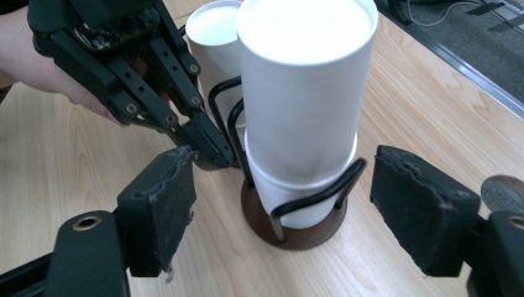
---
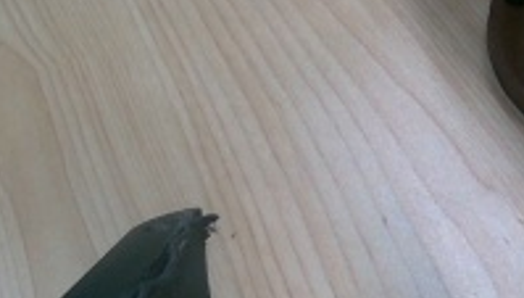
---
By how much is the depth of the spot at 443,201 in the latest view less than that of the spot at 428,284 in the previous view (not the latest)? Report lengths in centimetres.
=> 6.3 centimetres
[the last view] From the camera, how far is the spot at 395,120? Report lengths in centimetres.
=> Approx. 18.9 centimetres
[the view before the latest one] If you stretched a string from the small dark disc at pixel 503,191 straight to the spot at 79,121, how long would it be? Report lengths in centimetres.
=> Approx. 51.0 centimetres
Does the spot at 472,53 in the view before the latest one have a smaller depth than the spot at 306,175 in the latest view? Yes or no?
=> No
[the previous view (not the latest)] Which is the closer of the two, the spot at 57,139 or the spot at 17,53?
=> The spot at 17,53
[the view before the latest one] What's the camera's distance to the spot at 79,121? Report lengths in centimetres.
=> Approx. 37.1 centimetres
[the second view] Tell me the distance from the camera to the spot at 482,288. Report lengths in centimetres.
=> Approx. 15.3 centimetres
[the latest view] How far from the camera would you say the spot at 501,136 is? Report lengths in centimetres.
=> Approx. 17.7 centimetres
